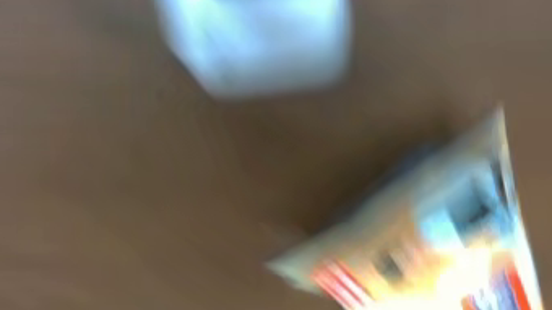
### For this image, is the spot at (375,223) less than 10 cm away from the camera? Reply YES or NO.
NO

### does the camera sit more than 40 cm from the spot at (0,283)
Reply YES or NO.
NO

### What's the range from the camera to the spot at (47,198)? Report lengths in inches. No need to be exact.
The camera is 12 in from the spot at (47,198).

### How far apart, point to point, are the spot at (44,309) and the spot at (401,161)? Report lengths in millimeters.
The distance is about 216 mm.

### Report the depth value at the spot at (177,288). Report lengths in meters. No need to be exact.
Looks like 0.29 m.

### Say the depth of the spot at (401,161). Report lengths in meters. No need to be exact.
I'd estimate 0.33 m.

